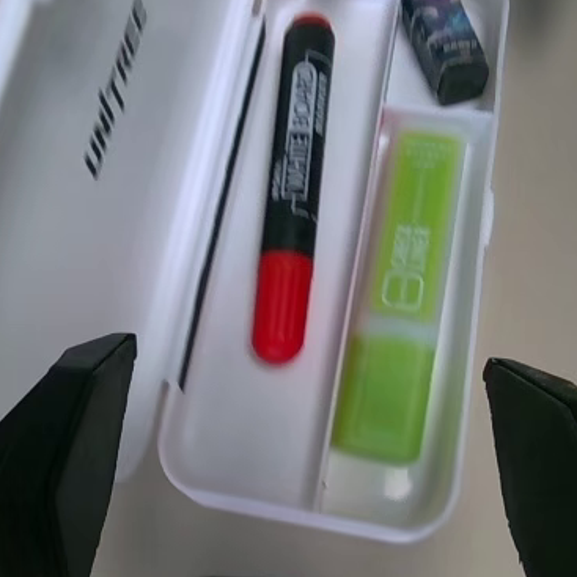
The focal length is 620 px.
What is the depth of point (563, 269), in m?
0.199
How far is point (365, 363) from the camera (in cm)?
18.2
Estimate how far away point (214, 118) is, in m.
0.210
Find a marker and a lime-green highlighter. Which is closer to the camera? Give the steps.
Marker: at (308, 44), depth ~ 21.5 cm
Lime-green highlighter: at (382, 407), depth ~ 17.8 cm
Comparison: 17.8 < 21.5
Closer to the camera: lime-green highlighter
